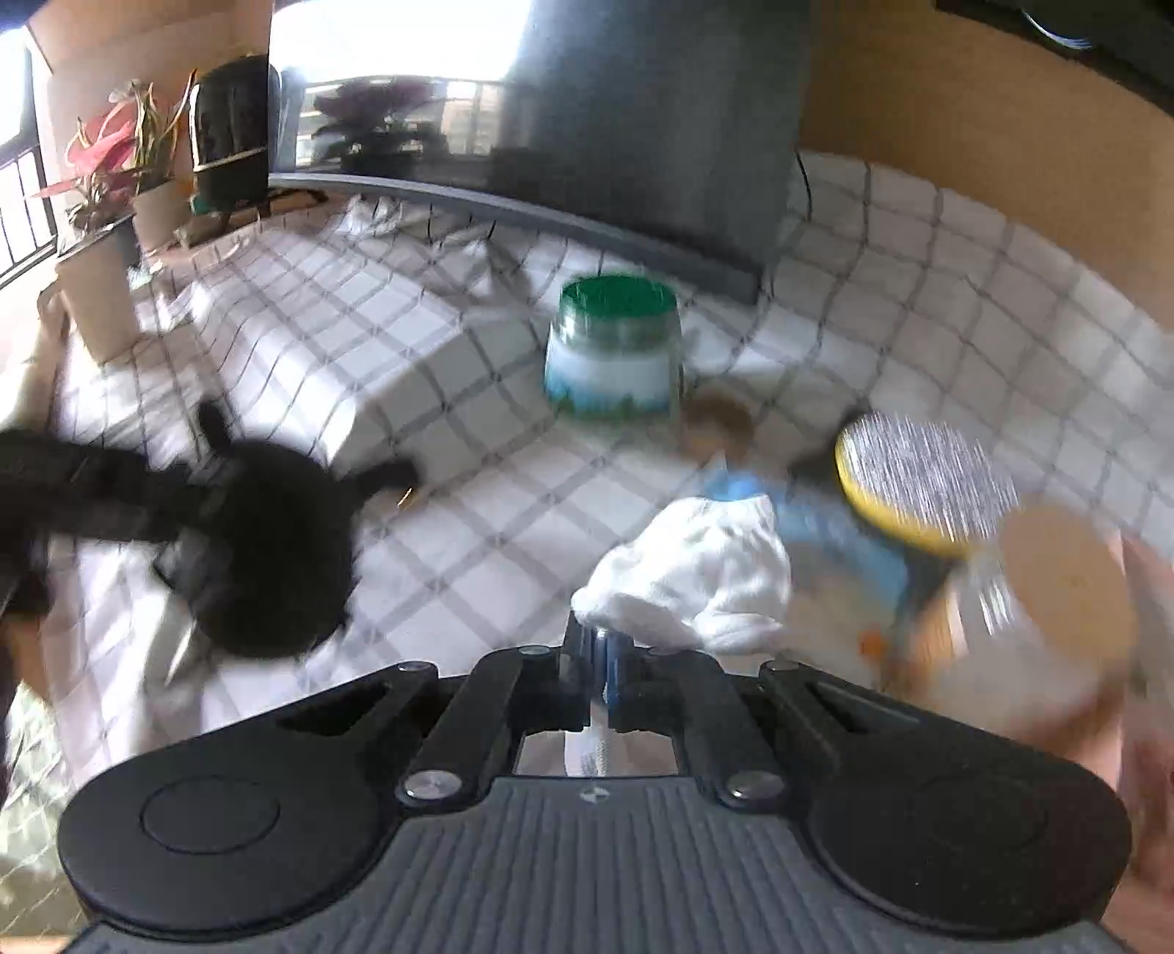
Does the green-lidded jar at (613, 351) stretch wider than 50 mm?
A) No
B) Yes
B)
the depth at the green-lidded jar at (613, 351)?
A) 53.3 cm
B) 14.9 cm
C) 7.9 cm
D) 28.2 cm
D)
